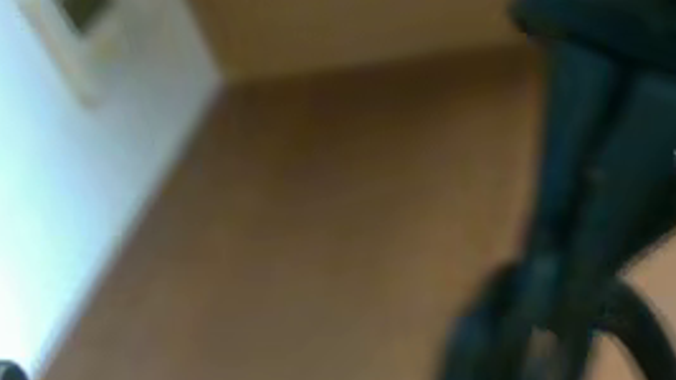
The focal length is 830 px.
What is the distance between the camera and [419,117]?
35.52 inches

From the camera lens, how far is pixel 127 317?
0.814 meters

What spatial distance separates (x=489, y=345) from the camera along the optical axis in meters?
0.221

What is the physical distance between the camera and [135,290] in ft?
2.755

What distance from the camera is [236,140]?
0.991 meters

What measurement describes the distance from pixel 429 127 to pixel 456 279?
0.233 metres

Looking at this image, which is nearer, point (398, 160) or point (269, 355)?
point (269, 355)

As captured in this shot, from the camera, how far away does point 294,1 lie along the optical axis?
100.4 centimetres

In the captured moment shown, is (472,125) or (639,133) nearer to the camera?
(639,133)

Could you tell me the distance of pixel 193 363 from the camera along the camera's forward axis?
0.736 m

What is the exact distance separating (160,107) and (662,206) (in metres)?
0.815

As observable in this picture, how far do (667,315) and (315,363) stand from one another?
0.281 m

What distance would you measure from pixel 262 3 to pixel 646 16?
2.769ft

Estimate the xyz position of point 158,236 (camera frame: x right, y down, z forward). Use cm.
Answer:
(-18.3, 4.7, 89.8)

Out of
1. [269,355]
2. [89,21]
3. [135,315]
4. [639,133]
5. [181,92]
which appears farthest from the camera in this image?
[181,92]

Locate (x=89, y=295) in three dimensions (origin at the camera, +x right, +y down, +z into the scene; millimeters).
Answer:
(-240, 101, 861)

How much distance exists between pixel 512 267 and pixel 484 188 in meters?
0.552

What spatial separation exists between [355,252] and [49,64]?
34.8 centimetres

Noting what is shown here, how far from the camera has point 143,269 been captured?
860mm

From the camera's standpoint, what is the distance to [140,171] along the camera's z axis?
3.110ft

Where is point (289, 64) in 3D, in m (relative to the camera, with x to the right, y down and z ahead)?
(-0.059, -0.163, 1.073)

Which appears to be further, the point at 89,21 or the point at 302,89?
the point at 302,89

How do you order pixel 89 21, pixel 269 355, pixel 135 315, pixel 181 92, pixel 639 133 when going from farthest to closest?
1. pixel 181 92
2. pixel 89 21
3. pixel 135 315
4. pixel 269 355
5. pixel 639 133
